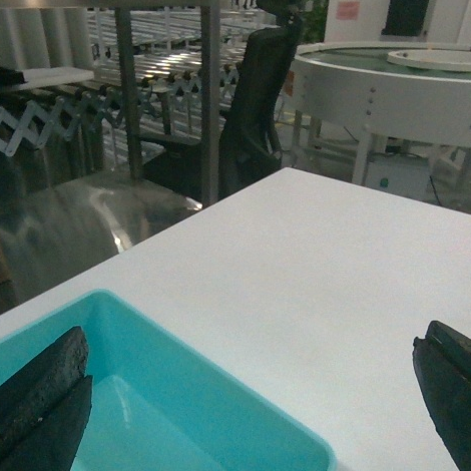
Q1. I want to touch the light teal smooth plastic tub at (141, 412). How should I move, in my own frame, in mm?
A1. Roughly 79 millimetres left, 247 millimetres down and 159 millimetres forward.

